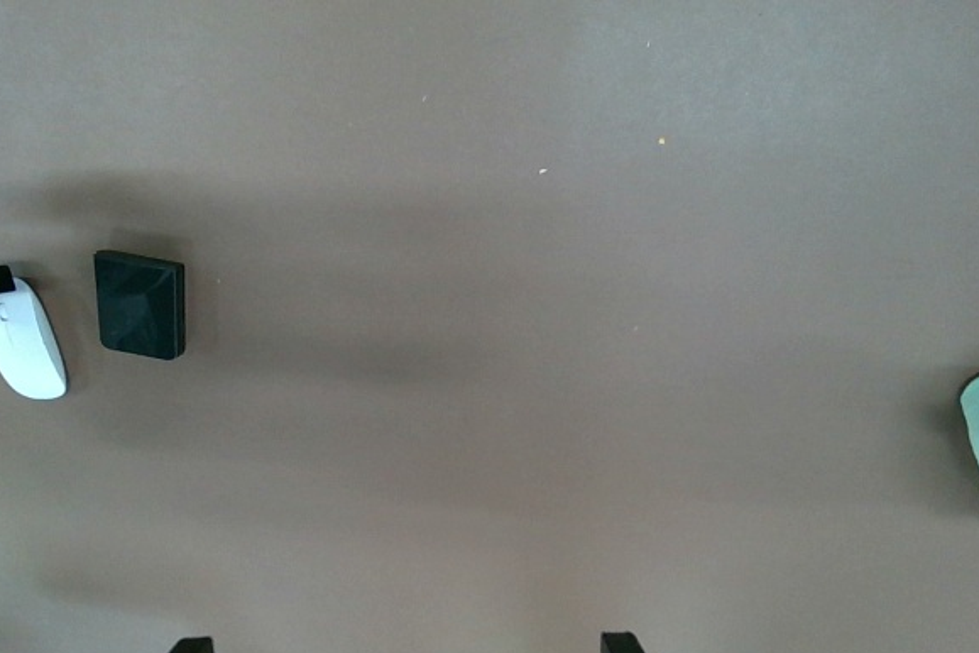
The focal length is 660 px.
The true width of the phone is 0.076 m.
The depth of the mouse is 0.567 m.
Measured from the camera, the phone is 0.540 m away.
The vector from the phone near (141, 303) to the mouse near (22, 345) has a length of 0.125 m.
